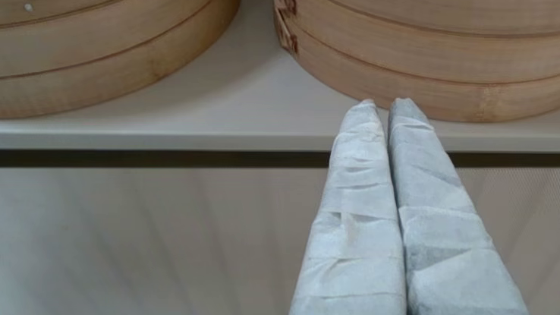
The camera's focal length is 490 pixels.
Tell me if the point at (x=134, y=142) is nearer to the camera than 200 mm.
No.
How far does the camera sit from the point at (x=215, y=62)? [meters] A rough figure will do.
~0.37 m.
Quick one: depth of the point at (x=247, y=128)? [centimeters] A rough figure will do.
~32 cm.
